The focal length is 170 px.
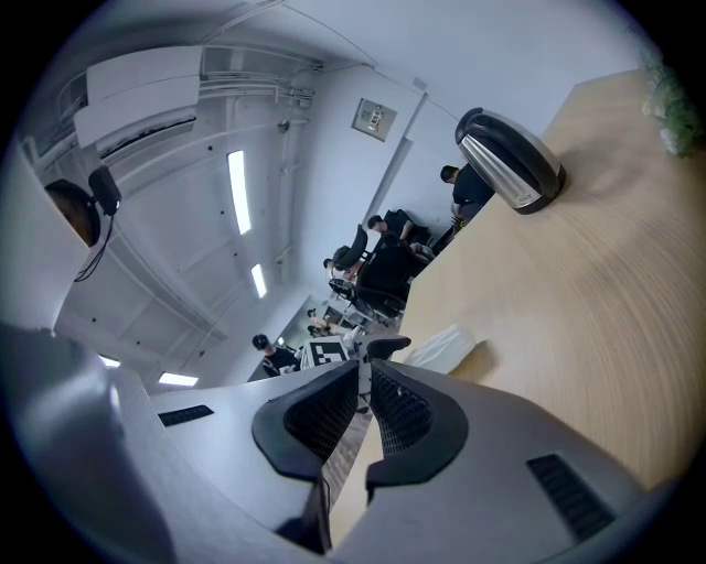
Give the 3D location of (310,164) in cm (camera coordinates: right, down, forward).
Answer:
(-86.4, -199.7, 246.0)

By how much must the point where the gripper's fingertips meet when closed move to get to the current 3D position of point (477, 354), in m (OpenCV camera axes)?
(0.201, 0.070, 0.126)

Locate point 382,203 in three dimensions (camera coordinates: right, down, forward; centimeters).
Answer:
(35.6, -130.3, 263.5)

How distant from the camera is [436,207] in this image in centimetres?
237.3

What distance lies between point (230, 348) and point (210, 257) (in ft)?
9.069

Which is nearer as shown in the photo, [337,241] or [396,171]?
[396,171]

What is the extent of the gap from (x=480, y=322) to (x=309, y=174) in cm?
324.9

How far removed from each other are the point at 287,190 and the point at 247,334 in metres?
3.842

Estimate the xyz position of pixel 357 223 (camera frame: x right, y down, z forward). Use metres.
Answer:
(-0.055, -1.074, 2.993)

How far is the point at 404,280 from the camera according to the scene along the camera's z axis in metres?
1.239

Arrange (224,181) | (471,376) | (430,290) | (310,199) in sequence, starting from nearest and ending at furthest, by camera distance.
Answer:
(471,376), (430,290), (224,181), (310,199)

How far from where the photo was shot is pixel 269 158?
209.6 centimetres

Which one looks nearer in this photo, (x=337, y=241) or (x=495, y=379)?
(x=495, y=379)

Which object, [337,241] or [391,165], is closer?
[391,165]

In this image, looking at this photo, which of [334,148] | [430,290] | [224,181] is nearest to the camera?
[430,290]

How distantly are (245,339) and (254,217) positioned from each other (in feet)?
10.812

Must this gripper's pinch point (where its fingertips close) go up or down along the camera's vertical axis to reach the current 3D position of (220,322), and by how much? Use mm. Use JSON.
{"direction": "down", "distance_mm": 935}

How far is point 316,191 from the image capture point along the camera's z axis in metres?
2.791

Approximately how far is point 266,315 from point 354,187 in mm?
4091

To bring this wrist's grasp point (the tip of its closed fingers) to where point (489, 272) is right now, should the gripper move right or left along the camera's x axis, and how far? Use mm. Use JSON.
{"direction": "right", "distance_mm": 282}

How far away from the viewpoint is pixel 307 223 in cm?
337.5

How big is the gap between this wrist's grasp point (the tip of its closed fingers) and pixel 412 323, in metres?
0.479

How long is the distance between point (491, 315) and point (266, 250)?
4.082 m

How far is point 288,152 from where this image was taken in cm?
213.6

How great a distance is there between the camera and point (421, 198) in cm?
236.2

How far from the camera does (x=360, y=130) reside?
1897 millimetres

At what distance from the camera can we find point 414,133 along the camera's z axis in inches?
67.62
